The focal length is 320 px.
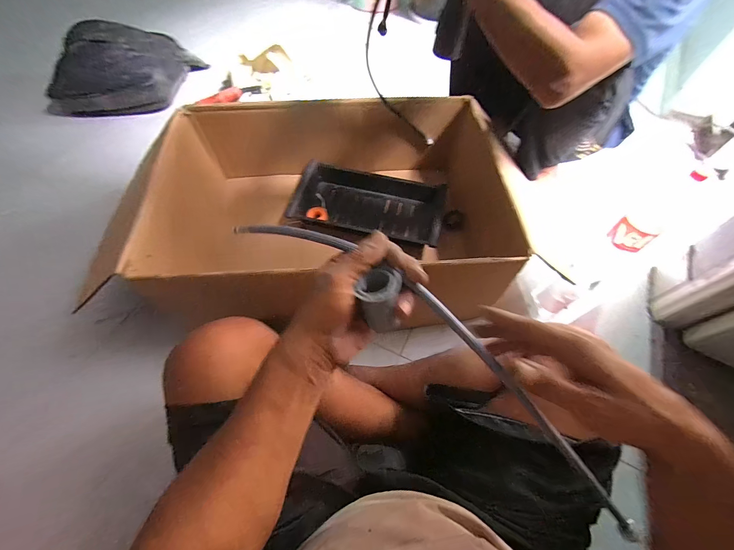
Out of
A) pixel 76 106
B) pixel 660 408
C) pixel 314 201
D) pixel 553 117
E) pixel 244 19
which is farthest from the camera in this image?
pixel 244 19

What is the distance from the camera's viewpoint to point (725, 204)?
33.33 inches

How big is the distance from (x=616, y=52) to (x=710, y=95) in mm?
949

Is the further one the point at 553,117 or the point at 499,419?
the point at 553,117

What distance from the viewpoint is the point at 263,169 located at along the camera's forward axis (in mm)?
923

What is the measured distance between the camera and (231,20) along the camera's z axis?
146.4cm

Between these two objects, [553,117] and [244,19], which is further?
[244,19]

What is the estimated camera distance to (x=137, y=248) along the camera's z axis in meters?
0.57

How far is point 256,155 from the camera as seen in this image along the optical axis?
0.90 m

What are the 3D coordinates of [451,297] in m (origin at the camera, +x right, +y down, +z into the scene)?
(0.191, 0.050, 0.715)

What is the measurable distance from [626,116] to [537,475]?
0.80 meters

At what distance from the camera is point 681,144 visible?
1099 mm

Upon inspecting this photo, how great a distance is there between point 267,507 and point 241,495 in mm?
32

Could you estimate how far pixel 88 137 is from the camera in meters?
1.73

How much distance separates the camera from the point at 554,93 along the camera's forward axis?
19.46 inches

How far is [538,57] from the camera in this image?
1.587 ft

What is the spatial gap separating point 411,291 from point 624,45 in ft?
1.66

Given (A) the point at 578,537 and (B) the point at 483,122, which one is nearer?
(A) the point at 578,537

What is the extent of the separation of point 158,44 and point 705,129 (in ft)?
6.17

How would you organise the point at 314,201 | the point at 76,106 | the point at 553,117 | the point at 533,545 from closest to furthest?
the point at 533,545, the point at 553,117, the point at 314,201, the point at 76,106

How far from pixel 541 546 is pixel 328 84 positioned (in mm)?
1317

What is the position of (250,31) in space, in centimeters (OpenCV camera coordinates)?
(-51.2, -107.3, 139.6)

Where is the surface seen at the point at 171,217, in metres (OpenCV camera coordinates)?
(-0.442, -0.130, 0.715)
